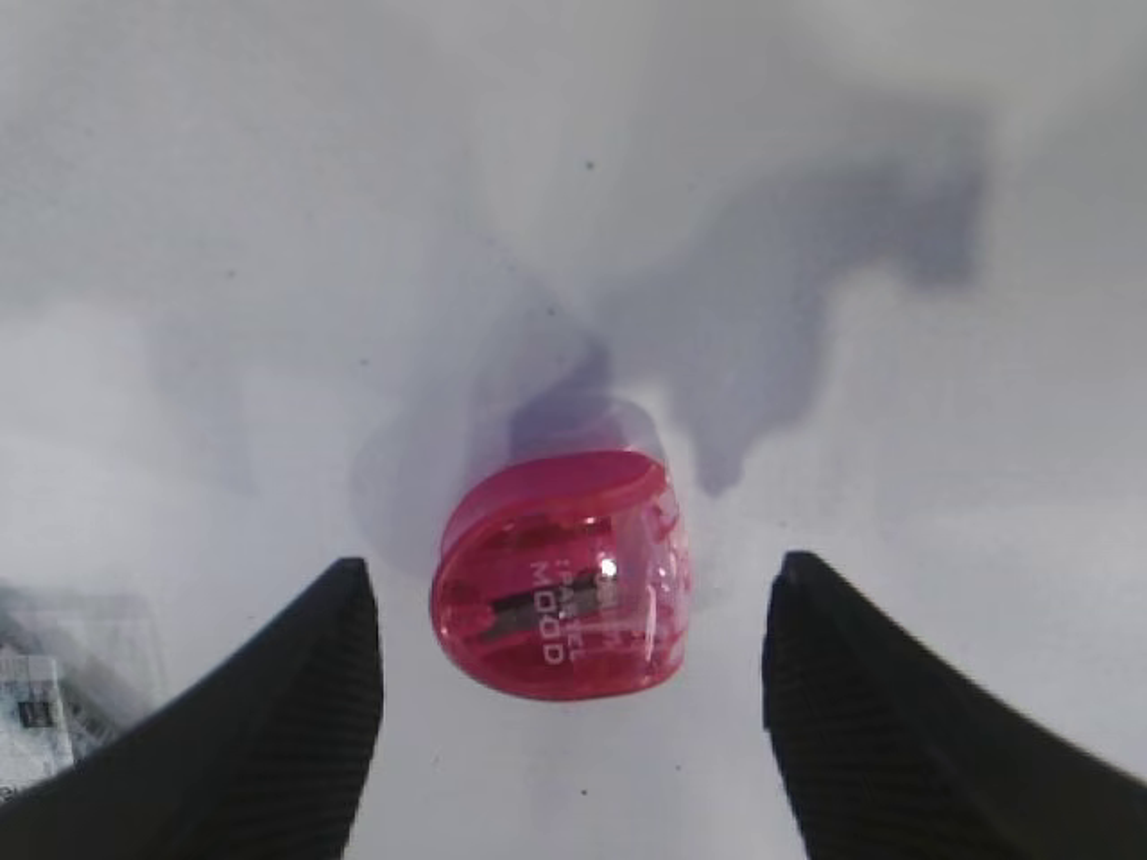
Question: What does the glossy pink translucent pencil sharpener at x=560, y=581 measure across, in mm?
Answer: Just about 40 mm.

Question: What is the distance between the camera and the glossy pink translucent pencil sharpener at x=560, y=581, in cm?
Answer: It's about 13.4 cm away.

